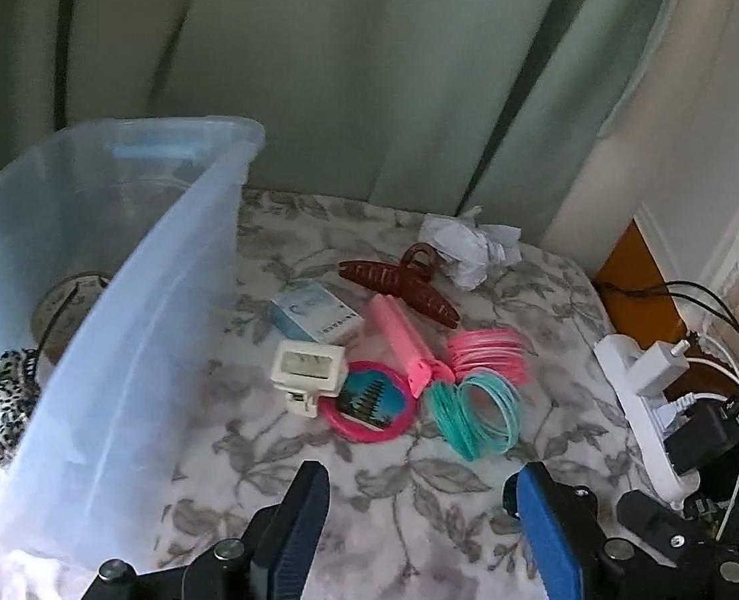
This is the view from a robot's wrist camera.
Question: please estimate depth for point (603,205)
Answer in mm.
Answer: 474 millimetres

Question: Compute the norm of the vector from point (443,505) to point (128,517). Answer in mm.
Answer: 203 millimetres

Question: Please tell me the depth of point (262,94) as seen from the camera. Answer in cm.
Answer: 40.0 centimetres

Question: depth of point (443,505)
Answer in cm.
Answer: 25.2 centimetres

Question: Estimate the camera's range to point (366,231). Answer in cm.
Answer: 48.4 centimetres

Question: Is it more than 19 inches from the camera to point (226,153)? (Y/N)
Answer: N

